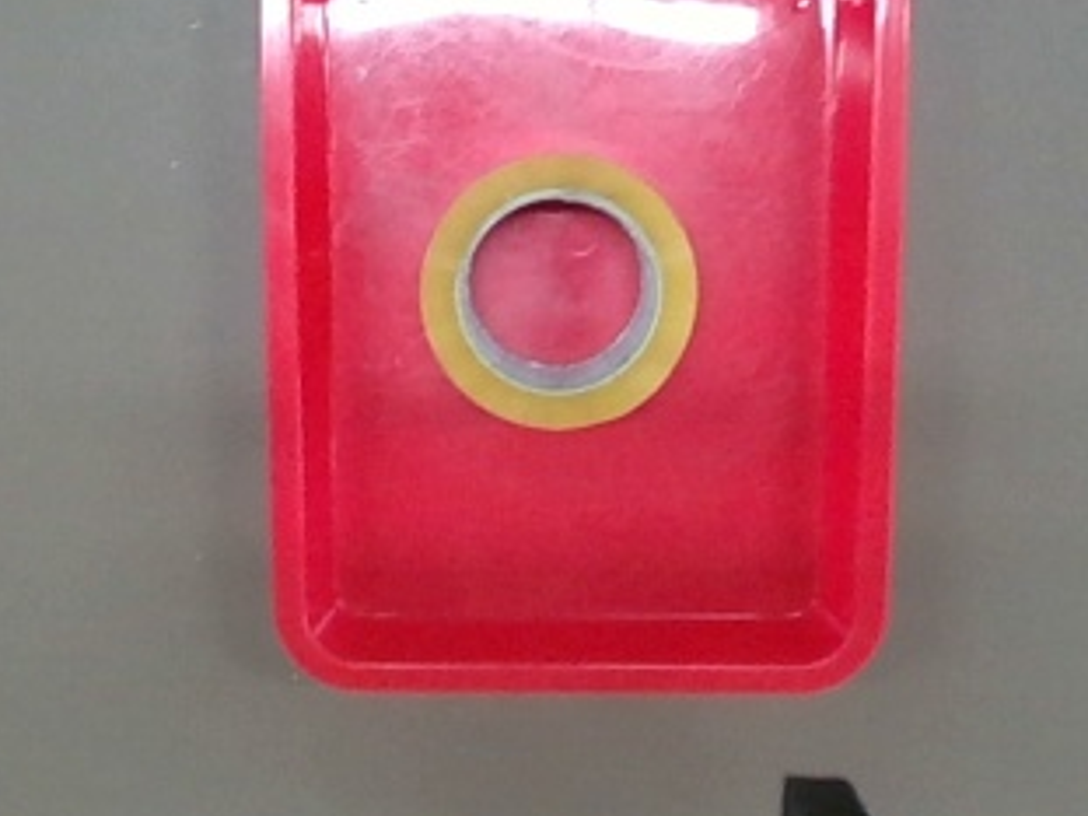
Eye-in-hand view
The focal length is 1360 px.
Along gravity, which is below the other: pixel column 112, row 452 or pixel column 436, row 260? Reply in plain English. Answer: Pixel column 112, row 452 is lower.
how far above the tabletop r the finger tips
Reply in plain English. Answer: I'd estimate 437 millimeters.
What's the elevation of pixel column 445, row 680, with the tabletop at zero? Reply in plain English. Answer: It's 29 millimeters up.
